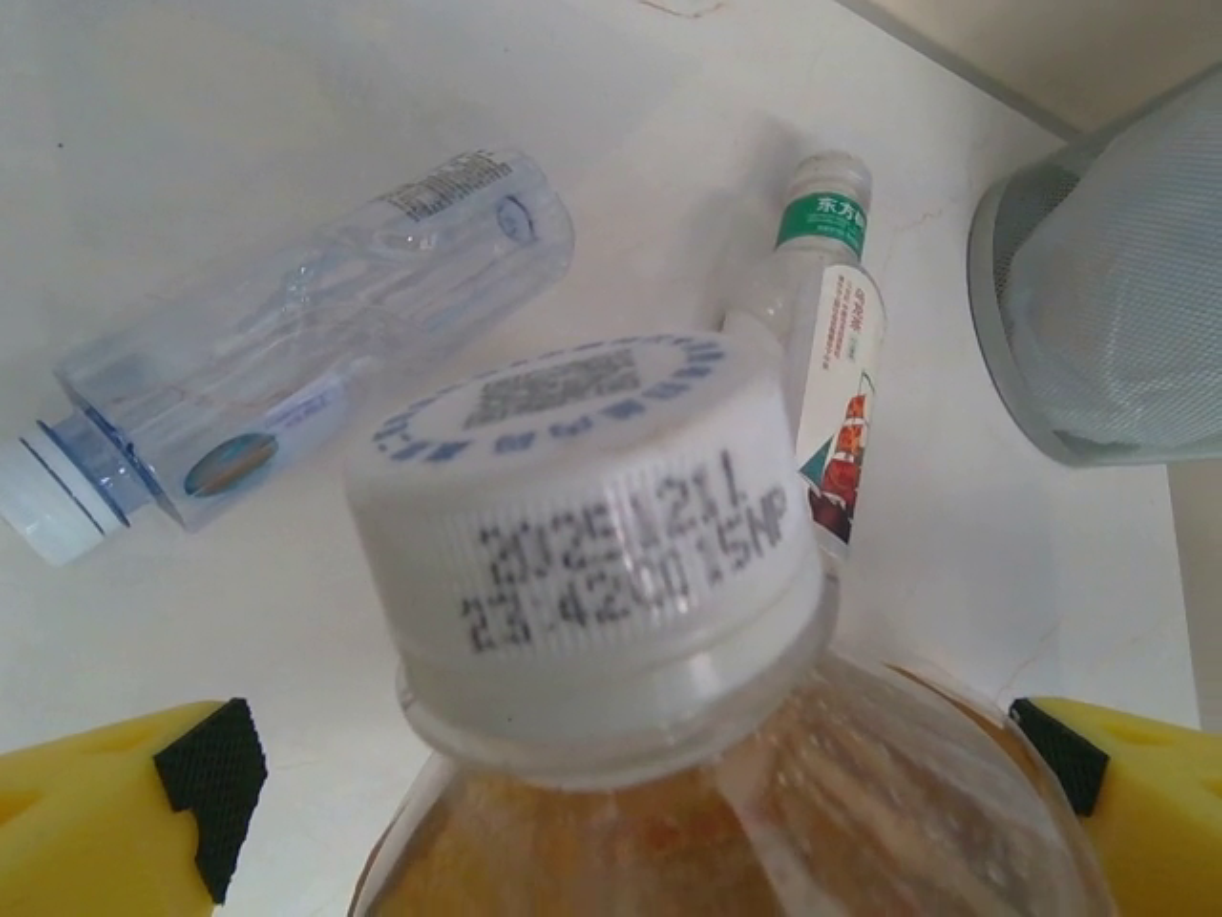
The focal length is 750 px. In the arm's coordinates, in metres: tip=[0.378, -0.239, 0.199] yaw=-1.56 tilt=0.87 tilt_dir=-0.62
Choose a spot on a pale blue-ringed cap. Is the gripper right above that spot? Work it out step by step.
Pale blue-ringed cap: at (54, 499)
Going straight down, the gripper lands at: (309, 671)
Error right in the picture: about -0.070 m
Error up in the picture: about 0.044 m
Picture right, in the arm's axes = (cos(yaw), sin(yaw)) = (cos(-1.56), sin(-1.56)) = (0.011, -1.000)
Picture up, in the arm's axes = (-sin(yaw), cos(yaw)) = (1.000, 0.011)
Move = error right * picture right + error up * picture up = -0.070 * (0.011, -1.000) + 0.044 * (1.000, 0.011) = (0.043, 0.070) m
Goal = tip + move = (0.378, -0.239) + (0.043, 0.070) = (0.421, -0.169) m
Distance to move = sqrt(0.043^2 + 0.070^2) = 0.082 m
Lined up (within 0.02 m)? 0.082 >= 0.02, so no
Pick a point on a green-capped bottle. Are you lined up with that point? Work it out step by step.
Green-capped bottle: at (835, 363)
Going straight down, the gripper lands at: (309, 671)
Error right in the picture: about 0.174 m
Error up in the picture: about 0.113 m
Picture right, in the arm's axes = (cos(yaw), sin(yaw)) = (cos(-1.56), sin(-1.56)) = (0.011, -1.000)
Picture up, in the arm's axes = (-sin(yaw), cos(yaw)) = (1.000, 0.011)
Move = error right * picture right + error up * picture up = 0.174 * (0.011, -1.000) + 0.113 * (1.000, 0.011) = (0.115, -0.173) m
Goal = tip + move = (0.378, -0.239) + (0.115, -0.173) = (0.493, -0.412) m
Distance to move = sqrt(0.115^2 + (-0.173)^2) = 0.208 m
Lined up (within 0.02 m)? 0.208 >= 0.02, so no
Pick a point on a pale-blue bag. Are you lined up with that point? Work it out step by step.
Pale-blue bag: at (1108, 287)
Going straight down, the gripper lands at: (309, 671)
Error right in the picture: about 0.376 m
Error up in the picture: about 0.188 m
Picture right, in the arm's axes = (cos(yaw), sin(yaw)) = (cos(-1.56), sin(-1.56)) = (0.011, -1.000)
Picture up, in the arm's axes = (-sin(yaw), cos(yaw)) = (1.000, 0.011)
Move = error right * picture right + error up * picture up = 0.376 * (0.011, -1.000) + 0.188 * (1.000, 0.011) = (0.192, -0.374) m
Goal = tip + move = (0.378, -0.239) + (0.192, -0.374) = (0.570, -0.613) m
Distance to move = sqrt(0.192^2 + (-0.374)^2) = 0.420 m
Lined up (within 0.02 m)? 0.420 >= 0.02, so no
